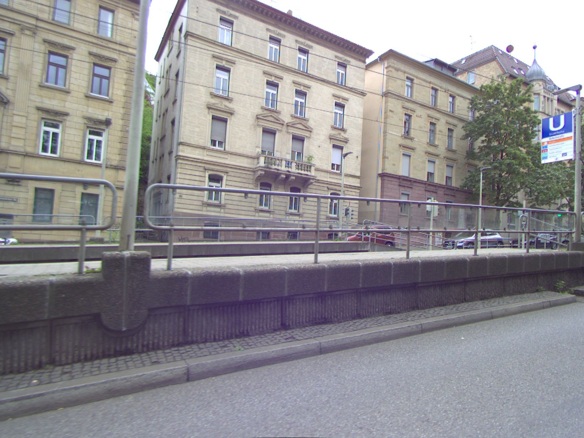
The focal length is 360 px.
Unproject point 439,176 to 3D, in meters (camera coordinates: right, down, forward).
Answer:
(14.18, -3.99, 34.66)

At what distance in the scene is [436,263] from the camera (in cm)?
586

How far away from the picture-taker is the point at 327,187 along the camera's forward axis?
27943 mm

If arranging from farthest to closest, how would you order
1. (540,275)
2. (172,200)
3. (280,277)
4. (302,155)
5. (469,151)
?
(469,151), (302,155), (172,200), (540,275), (280,277)

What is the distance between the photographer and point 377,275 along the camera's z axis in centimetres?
518

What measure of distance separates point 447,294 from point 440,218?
30869 mm

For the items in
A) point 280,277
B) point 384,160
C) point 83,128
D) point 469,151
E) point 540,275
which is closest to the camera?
point 280,277

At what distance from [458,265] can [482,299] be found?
86cm

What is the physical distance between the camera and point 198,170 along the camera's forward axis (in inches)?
898

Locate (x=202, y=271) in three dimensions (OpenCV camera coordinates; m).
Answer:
(-0.96, 0.54, 3.87)

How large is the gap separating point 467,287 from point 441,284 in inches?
26.9

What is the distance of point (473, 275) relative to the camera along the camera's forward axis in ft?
21.1

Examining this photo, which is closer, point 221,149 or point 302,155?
point 221,149

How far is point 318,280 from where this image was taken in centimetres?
463

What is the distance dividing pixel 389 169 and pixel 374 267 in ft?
90.6

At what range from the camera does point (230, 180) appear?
23.9m

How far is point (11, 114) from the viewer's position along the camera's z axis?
18.0 meters

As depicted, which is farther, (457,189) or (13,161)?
(457,189)

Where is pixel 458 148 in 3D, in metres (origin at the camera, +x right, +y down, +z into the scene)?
(16.85, -6.86, 36.35)

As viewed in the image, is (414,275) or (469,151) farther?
(469,151)

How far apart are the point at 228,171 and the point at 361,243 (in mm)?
11829

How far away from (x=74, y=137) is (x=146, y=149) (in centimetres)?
1821

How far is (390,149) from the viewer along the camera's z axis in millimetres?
31476
